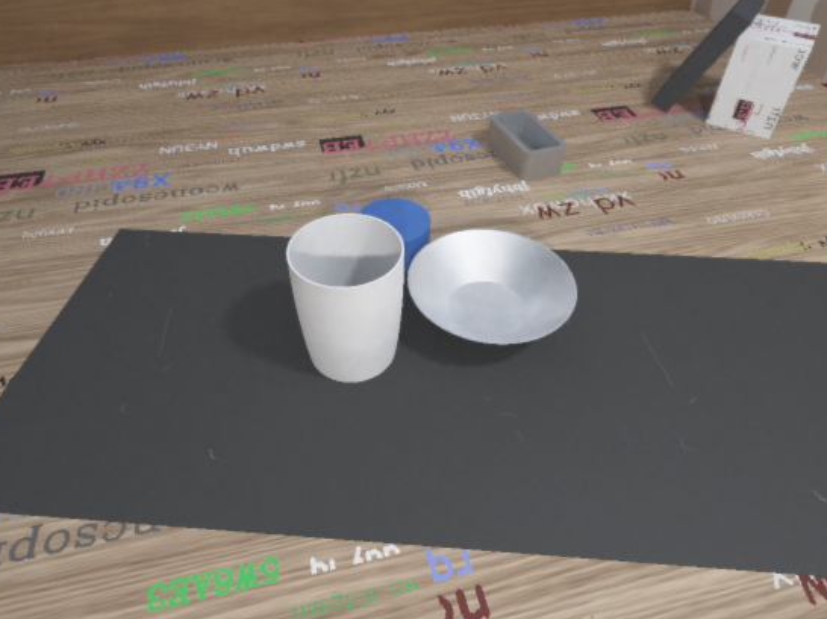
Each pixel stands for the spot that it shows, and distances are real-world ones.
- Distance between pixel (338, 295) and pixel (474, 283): 5 inches
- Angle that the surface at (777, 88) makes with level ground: 90°
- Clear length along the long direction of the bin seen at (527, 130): 3 inches
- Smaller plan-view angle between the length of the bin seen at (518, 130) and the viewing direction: 22°
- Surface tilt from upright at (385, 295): 1°
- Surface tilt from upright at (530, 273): 47°
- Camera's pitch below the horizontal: 46°
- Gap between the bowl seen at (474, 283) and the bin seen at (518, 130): 5 inches
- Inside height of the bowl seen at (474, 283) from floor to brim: 1 inch
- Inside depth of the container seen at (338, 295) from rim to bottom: 3 inches
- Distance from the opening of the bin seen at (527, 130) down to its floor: 1 inch
